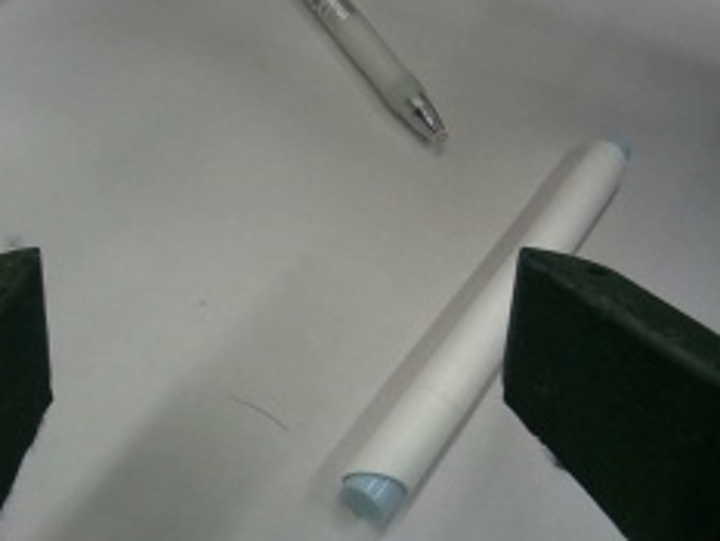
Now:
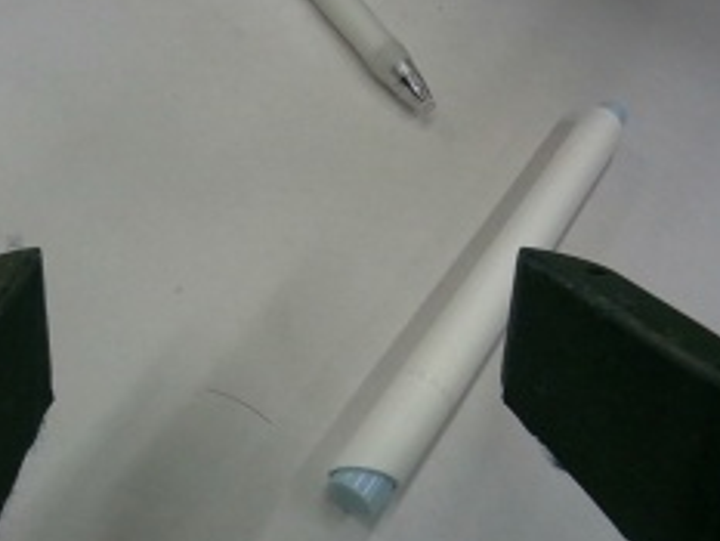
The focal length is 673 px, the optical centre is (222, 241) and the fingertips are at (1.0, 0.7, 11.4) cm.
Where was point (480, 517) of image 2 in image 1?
[486, 525]
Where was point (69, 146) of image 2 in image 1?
[98, 165]
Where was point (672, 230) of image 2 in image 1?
[675, 257]
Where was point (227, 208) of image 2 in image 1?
[246, 226]
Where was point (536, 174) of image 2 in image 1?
[544, 202]
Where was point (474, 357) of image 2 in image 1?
[483, 373]
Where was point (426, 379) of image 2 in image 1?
[437, 392]
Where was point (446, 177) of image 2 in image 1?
[458, 203]
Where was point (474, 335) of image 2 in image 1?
[483, 353]
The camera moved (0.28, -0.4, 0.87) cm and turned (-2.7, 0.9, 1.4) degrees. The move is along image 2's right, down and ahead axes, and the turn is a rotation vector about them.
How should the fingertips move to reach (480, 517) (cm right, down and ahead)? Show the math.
In image 1: (486, 525)
Lens distortion: small
Without the rotation = (486, 525) rotated by (2.7, -0.9, -1.4) degrees = (476, 481)
Parallax in y = 481 - 517 = -36 px
Pixels from centre = 481 - 241 = 240 px
Depth = (focal length * move down - pixels from centre * move ahead) / parallax = (673 * (-0.4) - 240 * 0.87) / (-36) = (-269.2 - 208.8) / (-36) = -478 / (-36) = 13.3 cm
Right of the camera = (x - centre x) * depth / focal length = (480 - 222) * 13.3 / 673 = 5.1 cm
Down from the camera = (y - centre y) * depth / focal length = (517 - 241) * 13.3 / 673 = 5.5 cm
Offset = (right, down, depth) - fingertips = (5.1, 5.5, 13.3) - (1.0, 0.7, 11.4) = (4.1, 4.8, 1.9) cm
Would closing now pinch that exact spot? no
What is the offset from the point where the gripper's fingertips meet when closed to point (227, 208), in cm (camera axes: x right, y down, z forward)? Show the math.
In image 1: (246, 226)
Lens distortion: small
Without the rotation = (246, 226) rotated by (2.7, -0.9, -1.4) degrees = (235, 194)
Parallax in y = 194 - 208 = -14 px
Pixels from centre = 194 - 241 = -47 px
Depth = (focal length * move down - pixels from centre * move ahead) / parallax = (673 * (-0.4) - (-47) * 0.87) / (-14) = (-269.2 - (-40.89)) / (-14) = -228.31 / (-14) = 16.3 cm
Right of the camera = (x - centre x) * depth / focal length = (227 - 222) * 16.3 / 673 = 0.1 cm
Down from the camera = (y - centre y) * depth / focal length = (208 - 241) * 16.3 / 673 = -0.8 cm
Offset = (right, down, depth) - fingertips = (0.1, -0.8, 16.3) - (1.0, 0.7, 11.4) = (-0.9, -1.5, 4.9) cm
Would closing now pinch that exact spot? no
